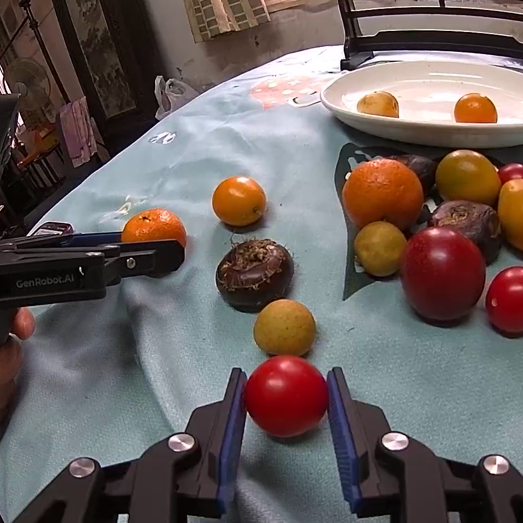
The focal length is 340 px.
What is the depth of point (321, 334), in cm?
15.3
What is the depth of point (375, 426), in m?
0.089
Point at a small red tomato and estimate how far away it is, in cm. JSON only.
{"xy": [287, 396], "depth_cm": 10.7}
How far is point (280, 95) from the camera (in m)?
0.421
